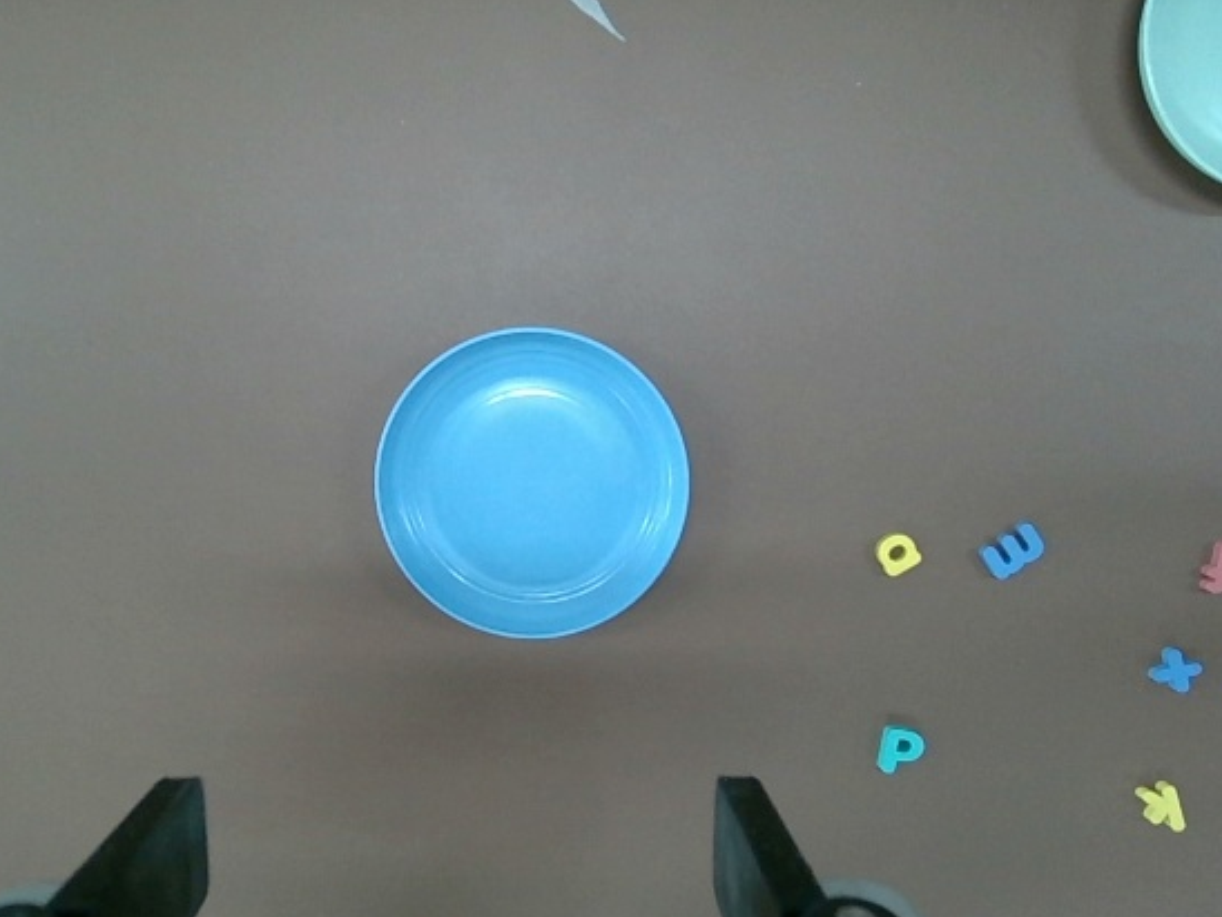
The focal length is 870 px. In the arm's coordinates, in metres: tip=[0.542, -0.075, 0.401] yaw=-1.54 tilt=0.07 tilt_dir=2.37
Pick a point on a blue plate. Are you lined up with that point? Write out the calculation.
Blue plate: pixel (534, 465)
Going straight down, the gripper lands at: (534, 479)
Error right in the picture ≈ 0.000 m
Error up in the picture ≈ 0.009 m
Picture right, in the arm's axes = (cos(yaw), sin(yaw)) = (cos(-1.54), sin(-1.54)) = (0.031, -1.000)
Picture up, in the arm's axes = (-sin(yaw), cos(yaw)) = (1.000, 0.031)
Move = error right × picture right + error up × picture up = 0.000 × (0.031, -1.000) + 0.009 × (1.000, 0.031) = (0.009, 0.000) m
Goal = tip + move = (0.542, -0.075) + (0.009, 0.000) = (0.551, -0.075) m
Distance to move = √(0.009² + 0.000²) = 0.009 m
Lined up (within 0.02 m)? 0.009 < 0.02, so yes
